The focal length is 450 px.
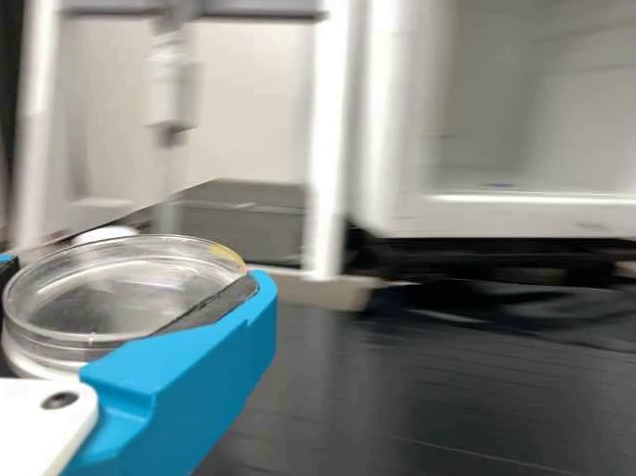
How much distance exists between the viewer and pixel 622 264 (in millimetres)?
452

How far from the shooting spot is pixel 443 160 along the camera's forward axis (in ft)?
2.137

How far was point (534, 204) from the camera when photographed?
16.19 inches

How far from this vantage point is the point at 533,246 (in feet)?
1.414

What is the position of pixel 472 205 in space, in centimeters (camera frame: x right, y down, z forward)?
(13.5, -2.9, 39.7)

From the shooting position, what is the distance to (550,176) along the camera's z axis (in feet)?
1.865

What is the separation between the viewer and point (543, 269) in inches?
17.67

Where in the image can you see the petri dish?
(128, 294)

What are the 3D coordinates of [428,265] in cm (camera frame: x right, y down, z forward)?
(10.3, 2.6, 42.1)

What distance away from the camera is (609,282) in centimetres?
45.5

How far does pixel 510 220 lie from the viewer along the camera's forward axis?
0.409 metres
